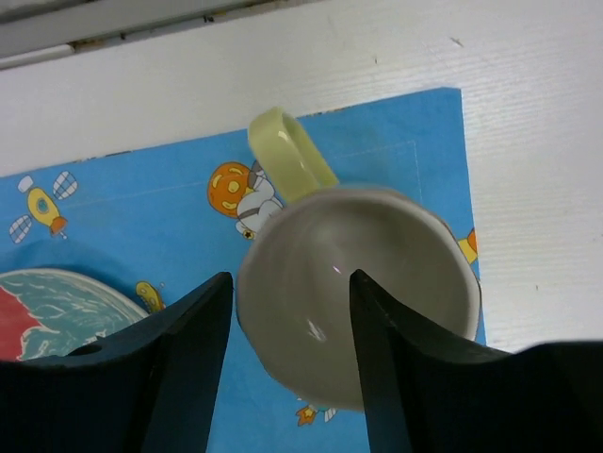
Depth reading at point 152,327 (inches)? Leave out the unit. 3.5
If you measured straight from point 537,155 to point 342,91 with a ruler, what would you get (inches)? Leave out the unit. 4.7
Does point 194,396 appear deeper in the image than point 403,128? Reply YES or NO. NO
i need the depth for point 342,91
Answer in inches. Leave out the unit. 8.9
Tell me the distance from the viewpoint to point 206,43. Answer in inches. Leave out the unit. 9.2
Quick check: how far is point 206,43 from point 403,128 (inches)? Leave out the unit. 5.3
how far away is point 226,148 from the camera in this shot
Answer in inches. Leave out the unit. 9.5
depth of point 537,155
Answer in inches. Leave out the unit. 8.5
